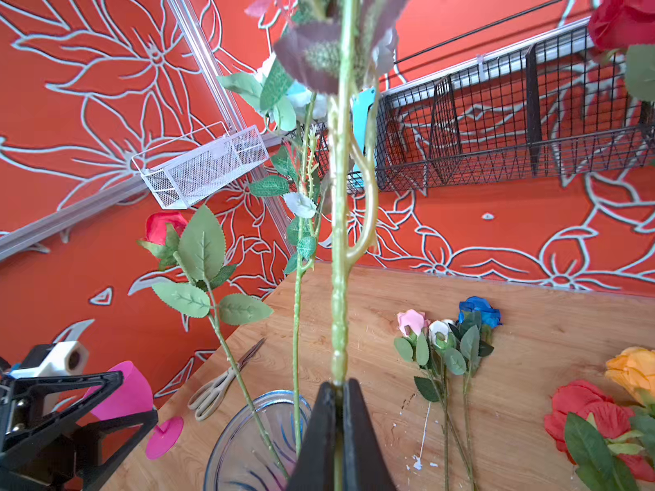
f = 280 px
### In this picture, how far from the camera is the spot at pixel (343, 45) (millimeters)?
About 75 millimetres from the camera.

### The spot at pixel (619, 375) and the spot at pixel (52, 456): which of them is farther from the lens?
That's the spot at pixel (619, 375).

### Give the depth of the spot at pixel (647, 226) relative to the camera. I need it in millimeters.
About 393 millimetres.

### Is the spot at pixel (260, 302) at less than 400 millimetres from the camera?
yes

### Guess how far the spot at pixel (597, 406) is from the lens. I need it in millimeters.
About 309 millimetres.

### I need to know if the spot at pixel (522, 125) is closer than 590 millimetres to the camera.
yes

